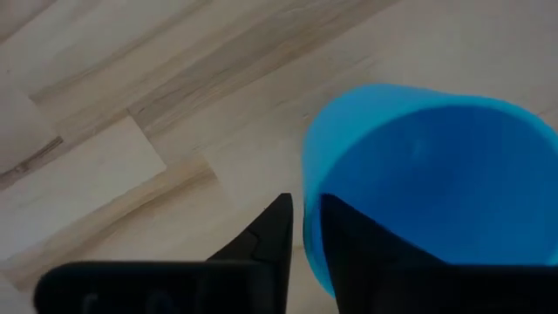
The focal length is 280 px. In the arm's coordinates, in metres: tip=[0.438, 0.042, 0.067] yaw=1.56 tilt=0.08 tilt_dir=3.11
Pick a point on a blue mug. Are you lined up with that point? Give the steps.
Blue mug: at (437, 160)
Spot straight below the gripper: (307, 208)
Error right in the picture: about 0.075 m
Error up in the picture: about 0.005 m
Picture right, in the arm's axes = (cos(yaw), sin(yaw)) = (cos(1.56), sin(1.56)) = (0.011, 1.000)
Picture up, in the arm's axes = (-sin(yaw), cos(yaw)) = (-1.000, 0.011)
Move = error right * picture right + error up * picture up = 0.075 * (0.011, 1.000) + 0.005 * (-1.000, 0.011) = (-0.004, 0.075) m
Target = tip + move = (0.438, 0.042) + (-0.004, 0.075) = (0.434, 0.117) m
Length of the move = sqrt((-0.004)^2 + 0.075^2) = 0.075 m
Lined up (within 0.02 m)? 0.075 >= 0.02, so no
